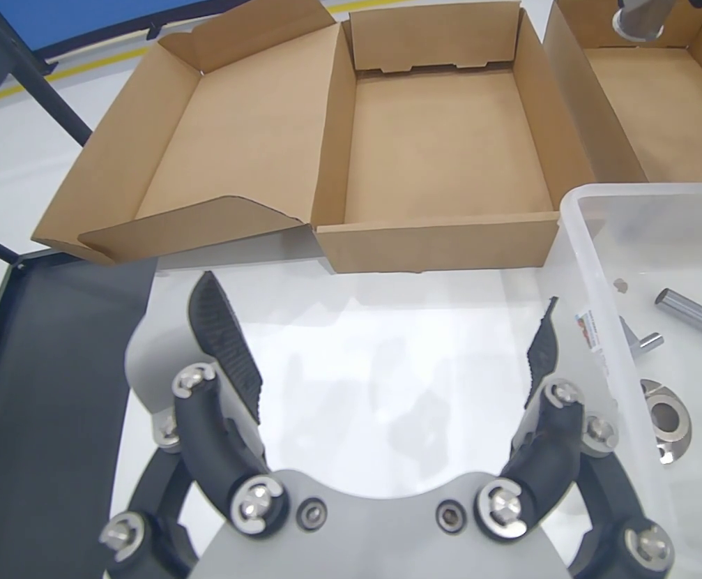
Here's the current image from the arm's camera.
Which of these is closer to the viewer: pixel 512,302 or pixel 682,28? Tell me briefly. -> Pixel 512,302, I think.
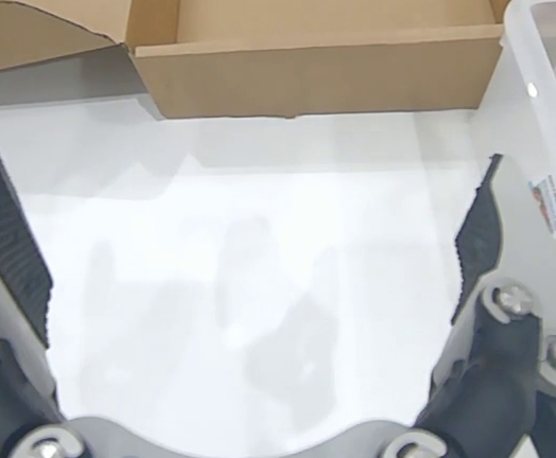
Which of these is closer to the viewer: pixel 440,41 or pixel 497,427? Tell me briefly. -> Pixel 497,427, I think.
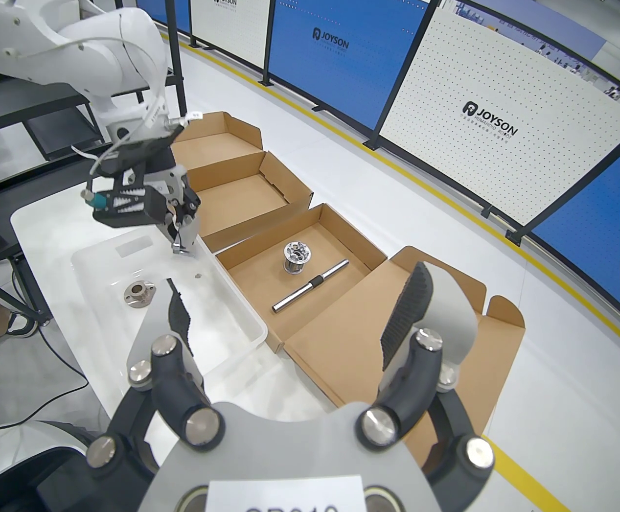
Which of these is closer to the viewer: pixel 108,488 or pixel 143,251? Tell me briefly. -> Pixel 108,488, I think.
